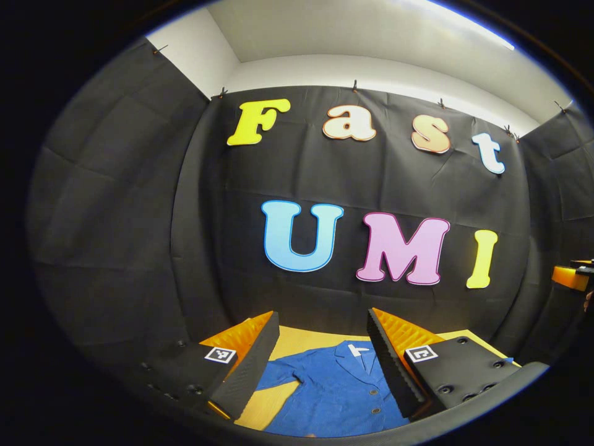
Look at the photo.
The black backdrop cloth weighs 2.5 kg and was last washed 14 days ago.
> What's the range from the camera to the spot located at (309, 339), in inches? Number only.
26.8
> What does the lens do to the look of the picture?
Fisheye distortion with dark, rounded edges
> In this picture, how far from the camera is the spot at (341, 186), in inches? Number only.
30.6
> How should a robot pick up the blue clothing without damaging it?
Pinch a fold of the fabric gently and lift slowly, keeping clear of the buttons.
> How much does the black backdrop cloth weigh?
The black backdrop cloth weighs 2.5 kg.
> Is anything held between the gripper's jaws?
No, the jaws are open and empty
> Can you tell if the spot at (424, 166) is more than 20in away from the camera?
Yes.
